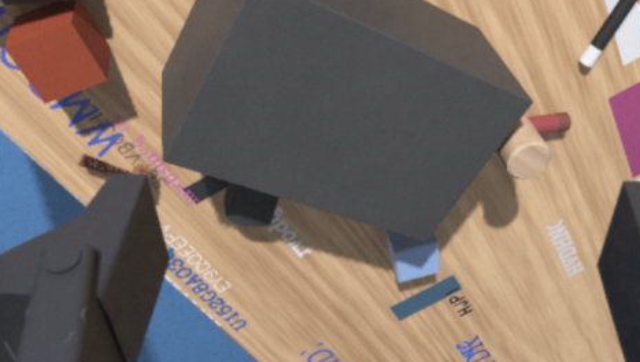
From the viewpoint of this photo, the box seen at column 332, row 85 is 334 mm away.
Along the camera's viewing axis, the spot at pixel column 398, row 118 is 352 mm out.
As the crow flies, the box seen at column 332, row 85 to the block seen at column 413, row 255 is 192 mm.
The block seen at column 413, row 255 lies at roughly 491 mm from the camera.
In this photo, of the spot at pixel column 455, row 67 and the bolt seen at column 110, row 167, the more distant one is the bolt seen at column 110, row 167.
